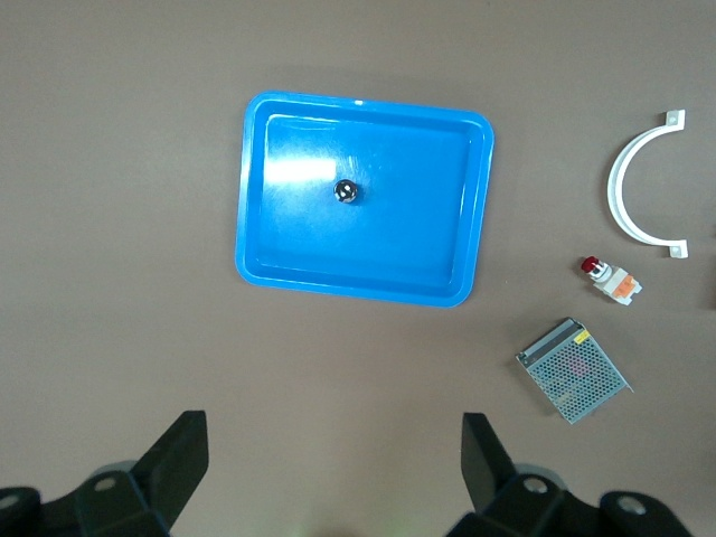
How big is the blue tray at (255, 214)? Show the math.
Real size ~ 33.4 cm
Edge pixels: (240, 185), (484, 212)
Size in the image = sqrt((484 - 240)**2 + (212 - 185)**2) = 245 px
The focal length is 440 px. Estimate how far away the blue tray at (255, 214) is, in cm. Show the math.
Distance from the camera = focal length * real size / size in the image = 440 * 33.4 / 245 = 60.0 cm
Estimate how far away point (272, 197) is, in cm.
61.8
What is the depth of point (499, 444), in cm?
12.8
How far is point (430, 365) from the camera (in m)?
0.652
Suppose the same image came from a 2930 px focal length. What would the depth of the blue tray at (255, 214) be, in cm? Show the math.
Distance from the camera = focal length * real size / size in the image = 2930 * 33.4 / 245 = 399.4 cm
